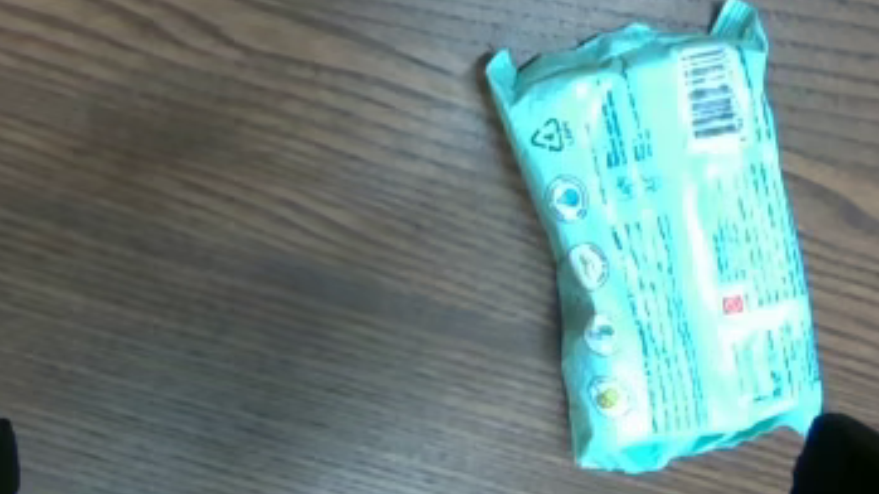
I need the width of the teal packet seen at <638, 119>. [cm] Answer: About 6.7 centimetres
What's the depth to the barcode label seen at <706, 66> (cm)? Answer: About 22.4 centimetres
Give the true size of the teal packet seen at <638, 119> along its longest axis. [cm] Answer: About 12.1 centimetres
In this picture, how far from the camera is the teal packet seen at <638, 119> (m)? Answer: About 0.223 metres
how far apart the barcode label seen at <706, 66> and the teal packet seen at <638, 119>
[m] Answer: About 0.024 metres
